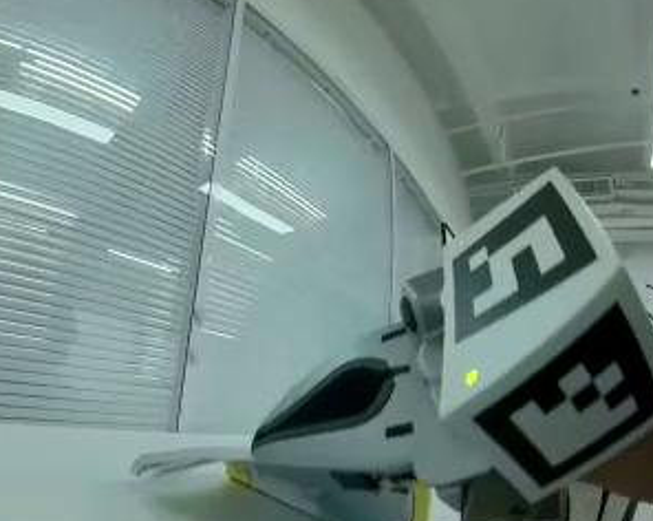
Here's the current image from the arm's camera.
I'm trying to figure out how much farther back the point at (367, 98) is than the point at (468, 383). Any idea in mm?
How much farther the point at (367, 98) is than the point at (468, 383) from the camera: 1871 millimeters.
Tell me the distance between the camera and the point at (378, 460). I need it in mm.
The depth of the point at (378, 460) is 135 millimeters.
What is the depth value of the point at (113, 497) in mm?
Relative to the camera, the point at (113, 497) sits at a depth of 222 millimeters.
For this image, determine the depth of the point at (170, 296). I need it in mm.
Looking through the camera, the point at (170, 296) is about 702 millimeters away.
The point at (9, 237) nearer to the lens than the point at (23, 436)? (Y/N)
N
